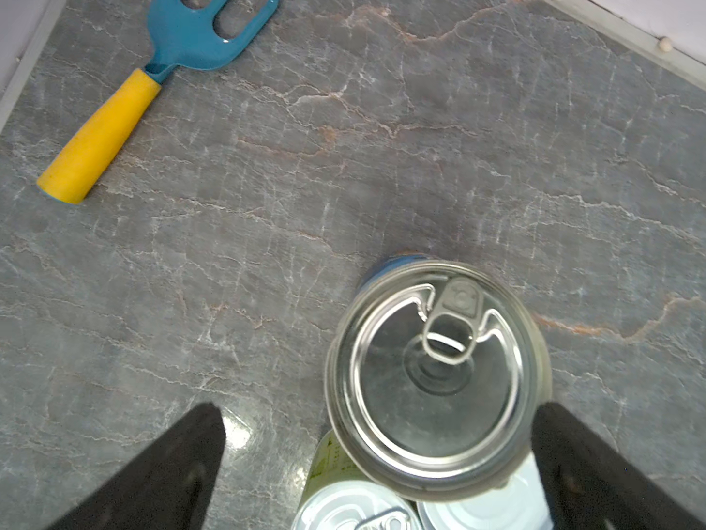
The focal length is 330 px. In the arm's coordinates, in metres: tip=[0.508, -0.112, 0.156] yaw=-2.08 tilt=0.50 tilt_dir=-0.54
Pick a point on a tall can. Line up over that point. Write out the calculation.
Tall can: pixel (437, 381)
Spot straight below the gripper: (371, 376)
Offset right in the picture ≈ 0.026 m
Offset up in the picture ≈ -0.001 m
Picture right, in the arm's axes = (cos(yaw), sin(yaw)) = (cos(-2.08), sin(-2.08)) = (-0.487, -0.873)
Picture up, in the arm's axes = (-sin(yaw), cos(yaw)) = (0.873, -0.487)
Move = offset right × picture right + offset up × picture up = 0.026 × (-0.487, -0.873) + (-0.001) × (0.873, -0.487) = (-0.014, -0.022) m
Goal = tip + move = (0.508, -0.112) + (-0.014, -0.022) = (0.494, -0.134) m
Distance to move = √((-0.014)² + (-0.022)²) = 0.026 m
Lined up to begin with (within 0.02 m)? 0.026 ≥ 0.02, so no
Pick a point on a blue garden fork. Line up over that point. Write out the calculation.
Blue garden fork: pixel (189, 44)
Spot straight below the gripper: (371, 376)
Offset right in the picture ≈ -0.129 m
Offset up in the picture ≈ 0.183 m
Picture right, in the arm's axes = (cos(yaw), sin(yaw)) = (cos(-2.08), sin(-2.08)) = (-0.487, -0.873)
Picture up, in the arm's axes = (-sin(yaw), cos(yaw)) = (0.873, -0.487)
Move = offset right × picture right + offset up × picture up = -0.129 × (-0.487, -0.873) + 0.183 × (0.873, -0.487) = (0.223, 0.023) m
Goal = tip + move = (0.508, -0.112) + (0.223, 0.023) = (0.731, -0.089) m
Distance to move = √(0.223² + 0.023²) = 0.224 m
Lined up to begin with (within 0.02 m)? 0.224 ≥ 0.02, so no
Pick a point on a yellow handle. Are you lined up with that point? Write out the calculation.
Yellow handle: pixel (69, 177)
Spot straight below the gripper: (371, 376)
Offset right in the picture ≈ -0.204 m
Offset up in the picture ≈ 0.092 m
Picture right, in the arm's axes = (cos(yaw), sin(yaw)) = (cos(-2.08), sin(-2.08)) = (-0.487, -0.873)
Picture up, in the arm's axes = (-sin(yaw), cos(yaw)) = (0.873, -0.487)
Move = offset right × picture right + offset up × picture up = -0.204 × (-0.487, -0.873) + 0.092 × (0.873, -0.487) = (0.180, 0.133) m
Goal = tip + move = (0.508, -0.112) + (0.180, 0.133) = (0.688, 0.021) m
Distance to move = √(0.180² + 0.133²) = 0.224 m
Lined up (within 0.02 m)? 0.224 ≥ 0.02, so no
